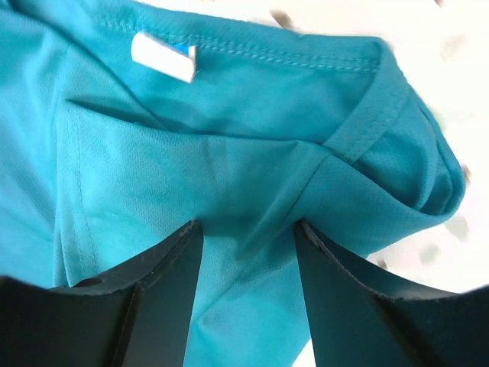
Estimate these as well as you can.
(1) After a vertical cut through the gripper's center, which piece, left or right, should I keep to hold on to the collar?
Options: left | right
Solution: right
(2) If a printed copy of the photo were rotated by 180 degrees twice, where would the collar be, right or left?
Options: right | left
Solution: right
